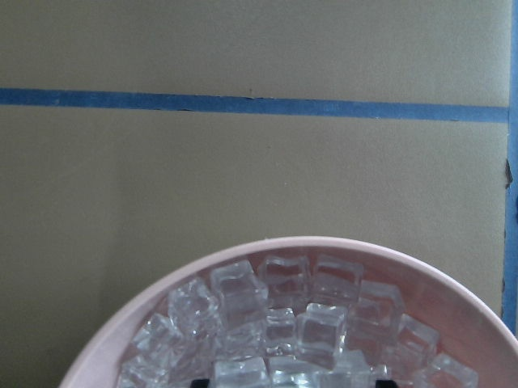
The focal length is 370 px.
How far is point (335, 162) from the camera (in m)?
0.238
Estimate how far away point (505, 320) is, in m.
0.245
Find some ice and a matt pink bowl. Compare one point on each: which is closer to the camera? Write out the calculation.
Ice: at (285, 276), depth ≈ 18.7 cm
Matt pink bowl: at (475, 337), depth ≈ 16.1 cm
Compare the depths: 16.1 < 18.7
Closer: matt pink bowl
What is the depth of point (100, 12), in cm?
23.0
